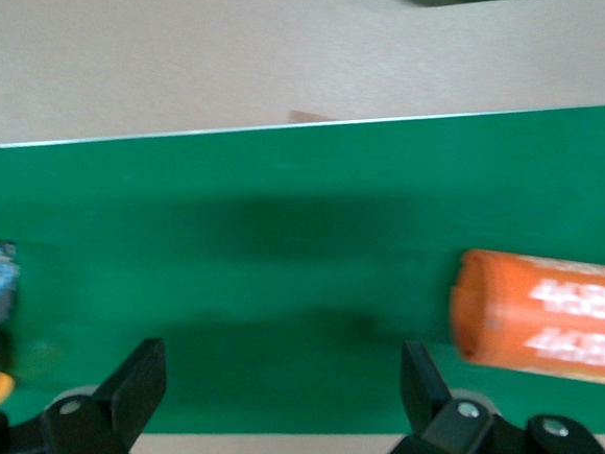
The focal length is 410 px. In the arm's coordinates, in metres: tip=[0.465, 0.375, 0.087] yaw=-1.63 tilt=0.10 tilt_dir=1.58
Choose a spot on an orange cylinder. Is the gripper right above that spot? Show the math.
Orange cylinder: at (552, 318)
Where the gripper would land: (294, 327)
Offset right in the image ≈ 0.098 m
Offset up in the image ≈ 0.021 m
Image right, in the arm's axes = (cos(yaw), sin(yaw)) = (cos(-1.63), sin(-1.63)) = (-0.059, -0.998)
Image up, in the arm's axes = (-sin(yaw), cos(yaw)) = (0.998, -0.059)
Move = offset right × image right + offset up × image up = 0.098 × (-0.059, -0.998) + 0.021 × (0.998, -0.059) = (0.015, -0.099) m
Target = tip + move = (0.465, 0.375) + (0.015, -0.099) = (0.480, 0.276) m
Length of the move = √(0.015² + (-0.099)²) = 0.100 m
Lined up (within 0.02 m)? 0.100 ≥ 0.02, so no
